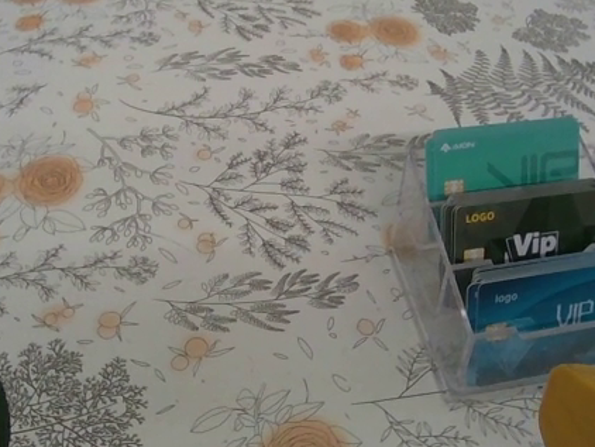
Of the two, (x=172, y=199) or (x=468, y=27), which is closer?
(x=172, y=199)

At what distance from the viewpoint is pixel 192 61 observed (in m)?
0.41

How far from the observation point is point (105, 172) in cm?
34.1

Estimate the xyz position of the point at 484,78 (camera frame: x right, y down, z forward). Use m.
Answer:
(0.144, -0.113, 0.433)

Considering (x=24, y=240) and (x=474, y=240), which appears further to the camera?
(x=24, y=240)

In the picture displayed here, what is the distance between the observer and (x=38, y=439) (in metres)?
0.25

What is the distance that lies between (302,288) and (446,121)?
0.17 meters

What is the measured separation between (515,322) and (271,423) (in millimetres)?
128

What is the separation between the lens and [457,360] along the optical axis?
274 millimetres

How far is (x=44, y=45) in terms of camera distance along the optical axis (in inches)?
15.74

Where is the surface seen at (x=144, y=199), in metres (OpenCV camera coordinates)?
(-0.094, -0.015, 0.333)

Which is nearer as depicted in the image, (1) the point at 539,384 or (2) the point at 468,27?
(1) the point at 539,384

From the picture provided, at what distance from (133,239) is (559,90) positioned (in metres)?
0.34

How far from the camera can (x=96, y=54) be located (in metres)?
0.40

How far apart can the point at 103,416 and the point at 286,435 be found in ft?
0.29

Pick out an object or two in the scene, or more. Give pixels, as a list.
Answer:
- clear box [430,274]

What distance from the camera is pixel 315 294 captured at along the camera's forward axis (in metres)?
0.31

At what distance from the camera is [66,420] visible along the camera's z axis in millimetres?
259
